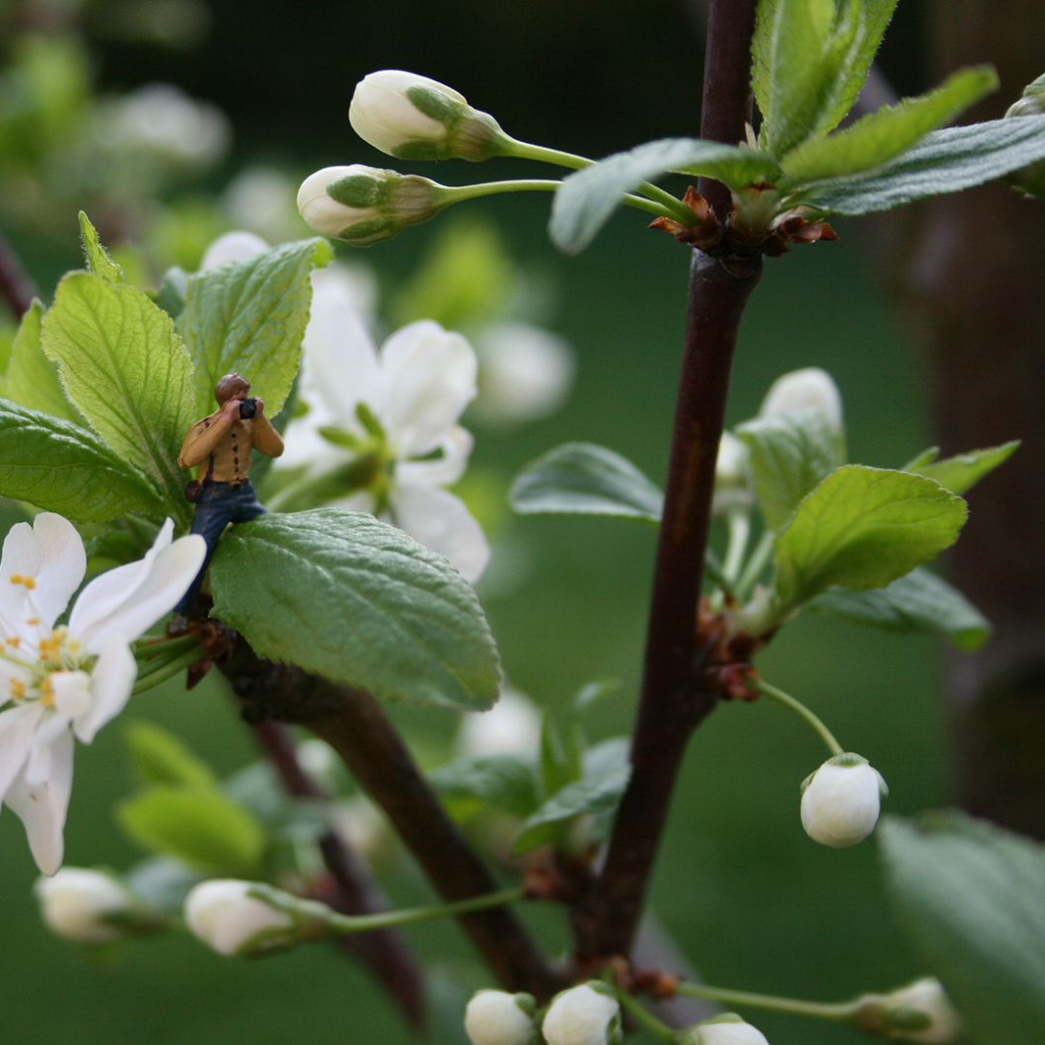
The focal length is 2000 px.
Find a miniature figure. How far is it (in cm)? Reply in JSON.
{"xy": [224, 465], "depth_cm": 15.5}
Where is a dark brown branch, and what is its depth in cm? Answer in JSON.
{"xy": [395, 801], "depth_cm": 17.5}
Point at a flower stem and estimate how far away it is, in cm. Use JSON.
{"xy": [428, 912], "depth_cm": 17.6}
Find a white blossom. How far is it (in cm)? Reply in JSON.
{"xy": [23, 669], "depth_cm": 15.7}
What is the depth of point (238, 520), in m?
0.16
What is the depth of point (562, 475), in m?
0.19
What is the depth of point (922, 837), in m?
0.18
